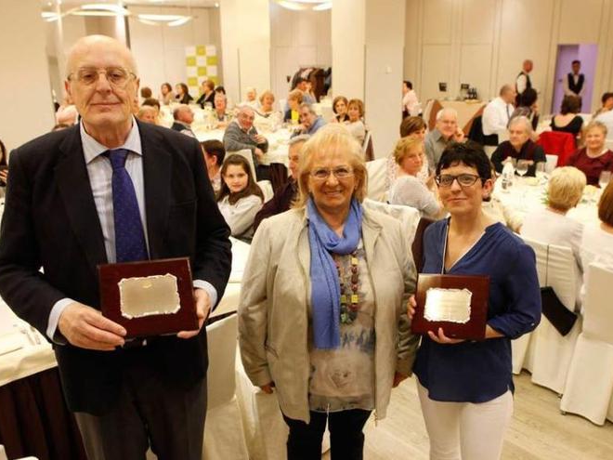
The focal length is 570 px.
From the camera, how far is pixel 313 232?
1.92 meters

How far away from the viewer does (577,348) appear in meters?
3.20

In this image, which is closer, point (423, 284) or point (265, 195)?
point (423, 284)

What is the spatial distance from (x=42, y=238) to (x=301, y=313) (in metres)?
0.80

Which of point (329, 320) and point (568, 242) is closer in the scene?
point (329, 320)

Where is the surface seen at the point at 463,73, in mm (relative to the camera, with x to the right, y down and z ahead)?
(3834, -3820, 13803)

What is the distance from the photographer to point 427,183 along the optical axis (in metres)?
4.87

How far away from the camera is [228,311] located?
9.46 feet

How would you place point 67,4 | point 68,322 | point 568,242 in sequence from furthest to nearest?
1. point 67,4
2. point 568,242
3. point 68,322

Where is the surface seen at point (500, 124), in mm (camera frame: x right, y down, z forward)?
(2954, -1615, 8579)

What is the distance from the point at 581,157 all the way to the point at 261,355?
14.5 feet

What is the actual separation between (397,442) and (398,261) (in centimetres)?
155

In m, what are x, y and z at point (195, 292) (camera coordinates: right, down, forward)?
(-0.31, 0.17, 1.58)

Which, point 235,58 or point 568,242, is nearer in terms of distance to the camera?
point 568,242

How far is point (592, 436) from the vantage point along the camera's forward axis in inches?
122

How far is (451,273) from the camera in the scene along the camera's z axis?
1.94 m

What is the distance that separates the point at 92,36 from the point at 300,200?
2.82ft

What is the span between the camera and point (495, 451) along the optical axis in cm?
197

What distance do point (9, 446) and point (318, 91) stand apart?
14.0 metres

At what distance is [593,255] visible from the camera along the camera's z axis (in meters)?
3.08

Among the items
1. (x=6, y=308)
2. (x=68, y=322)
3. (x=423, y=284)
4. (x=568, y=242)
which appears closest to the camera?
(x=68, y=322)

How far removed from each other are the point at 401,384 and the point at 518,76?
1047cm

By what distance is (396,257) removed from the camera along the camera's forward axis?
195 centimetres
